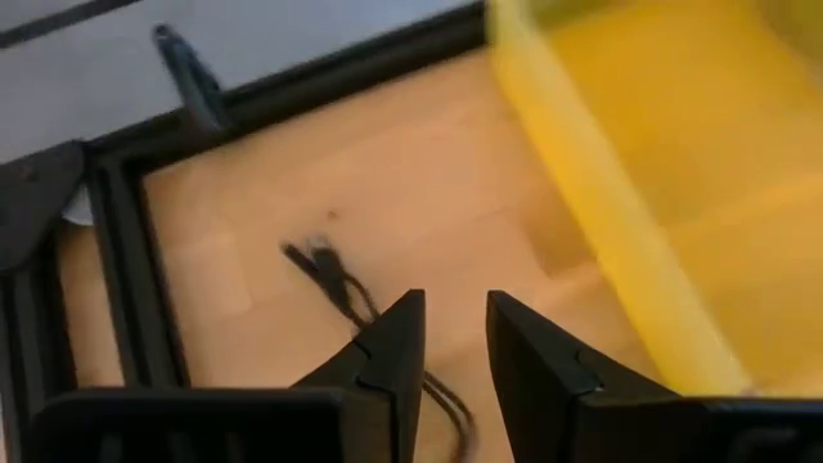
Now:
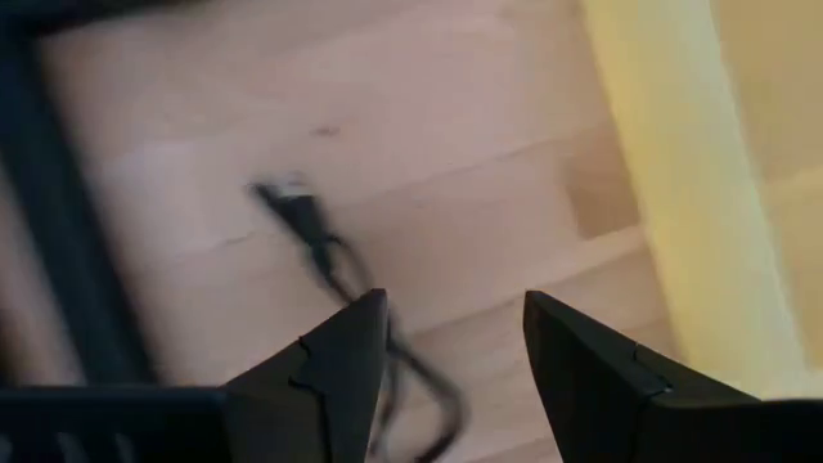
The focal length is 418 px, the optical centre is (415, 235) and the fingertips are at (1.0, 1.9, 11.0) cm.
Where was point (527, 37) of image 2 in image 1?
[481, 135]
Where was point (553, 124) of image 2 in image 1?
[508, 190]
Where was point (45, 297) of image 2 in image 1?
[117, 356]
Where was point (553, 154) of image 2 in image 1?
[512, 211]
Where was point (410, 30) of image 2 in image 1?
[397, 138]
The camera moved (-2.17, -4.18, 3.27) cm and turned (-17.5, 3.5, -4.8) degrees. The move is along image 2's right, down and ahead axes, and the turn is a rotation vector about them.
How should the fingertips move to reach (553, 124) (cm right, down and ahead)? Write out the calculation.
In image 1: (508, 190)
Lens distortion: small
Without the rotation = (508, 190) rotated by (17.5, -3.5, 4.8) degrees = (497, 61)
Shift in y = 61 - 124 = -63 px
Pixels from centre = 61 - 235 = -174 px
Depth = (focal length × move down - pixels from centre × move ahead) / shift = (418 × (-4.18) - (-174) × 3.27) / (-63) = (-1747.24 - (-568.98)) / (-63) = -1178.26 / (-63) = 18.7 cm
Right of the camera = (x - centre x) × depth / focal length = (553 - 415) × 18.7 / 418 = 6.2 cm
Down from the camera = (y - centre y) × depth / focal length = (124 - 235) × 18.7 / 418 = -5.0 cm
From the fingertips = (right, down, depth) - fingertips = (6.2, -5.0, 18.7) - (1.0, 1.9, 11.0) = (5.2, -6.9, 7.7) cm
Between the fingers? no
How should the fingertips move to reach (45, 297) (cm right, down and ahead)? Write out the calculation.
In image 1: (117, 356)
Lens distortion: small
Without the rotation = (117, 356) rotated by (17.5, -3.5, 4.8) degrees = (83, 201)
Shift in y = 201 - 297 = -96 px
Pixels from centre = 201 - 235 = -34 px
Depth = (focal length × move down - pixels from centre × move ahead) / shift = (418 × (-4.18) - (-34) × 3.27) / (-96) = (-1747.24 - (-111.18)) / (-96) = -1636.06 / (-96) = 17.0 cm
Right of the camera ≈ -15.3 cm
Down from the camera ≈ 2.6 cm
From the fingertips = (right, down, depth) - fingertips = (-15.3, 2.6, 17.0) - (1.0, 1.9, 11.0) = (-16.3, 0.7, 6.0) cm
Between the fingers? no
